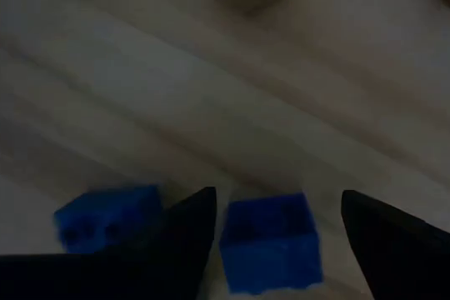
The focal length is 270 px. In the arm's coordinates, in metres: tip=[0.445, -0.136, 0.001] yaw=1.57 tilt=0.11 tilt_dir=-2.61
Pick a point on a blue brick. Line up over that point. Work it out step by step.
Blue brick: pixel (271, 237)
Going straight down, the gripper lands at: (282, 197)
Offset right in the image ≈ -0.005 m
Offset up in the image ≈ -0.003 m
Image right, in the arm's axes = (cos(yaw), sin(yaw)) = (cos(1.57), sin(1.57)) = (0.001, 1.000)
Image up, in the arm's axes = (-sin(yaw), cos(yaw)) = (-1.000, 0.001)
Move = offset right · image right + offset up · image up = -0.005 · (0.001, 1.000) + (-0.003) · (-1.000, 0.001) = (0.003, -0.005) m
Target = tip + move = (0.445, -0.136) + (0.003, -0.005) = (0.448, -0.141) m
Length of the move = √(0.003² + (-0.005)²) = 0.006 m
Lined up to begin with (within 0.02 m)? 0.006 < 0.02, so yes
